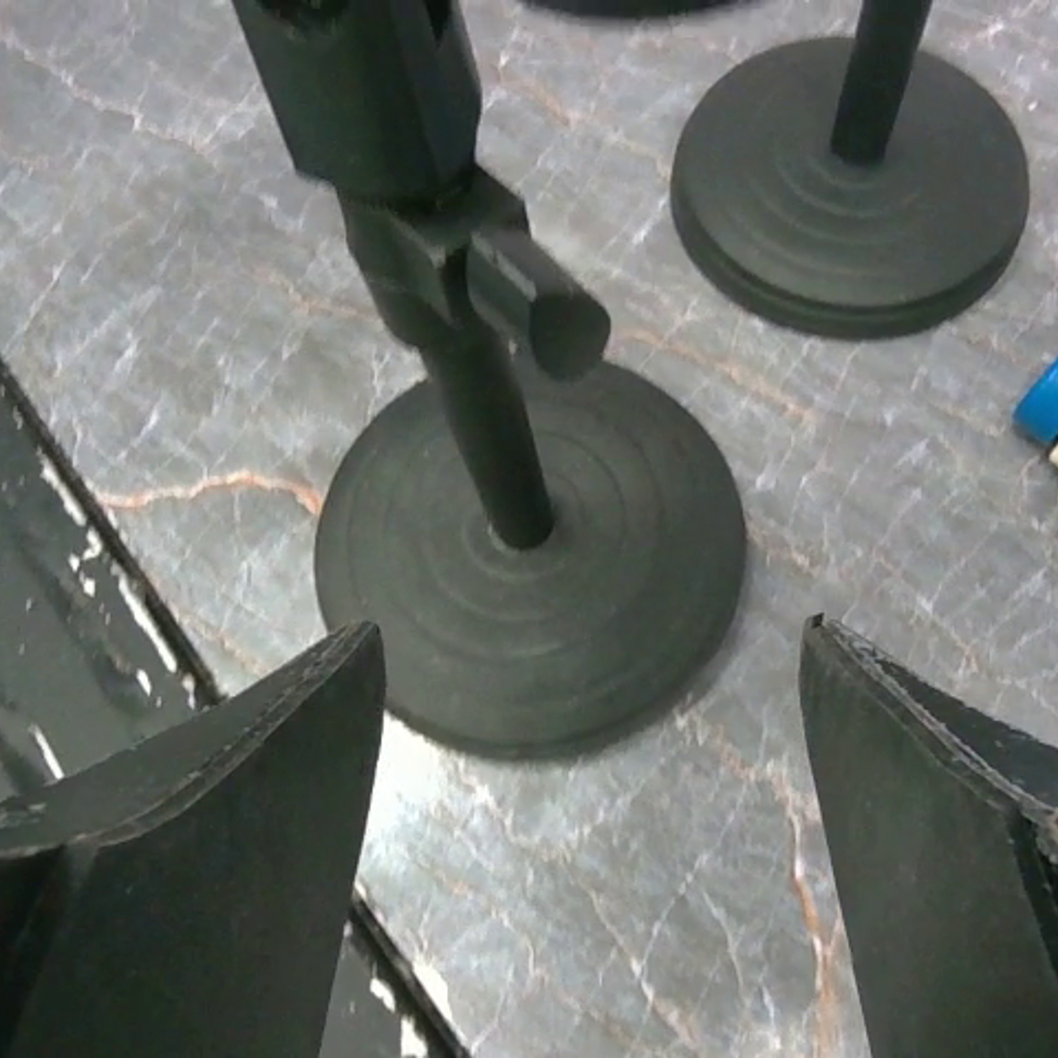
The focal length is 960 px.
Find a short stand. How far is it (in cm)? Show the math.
Location: (849, 175)
Opposite edges: (696, 265), (1004, 111)
Size in pixels = √((1004 − 696)² + (265 − 111)²) = 344 px
True size ≈ 10.8 cm
Distance = focal length × true size / size in pixels = 960 × 10.8 / 344 = 30.1 cm
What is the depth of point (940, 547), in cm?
25.9
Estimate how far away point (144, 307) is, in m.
0.298
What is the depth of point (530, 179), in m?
0.310
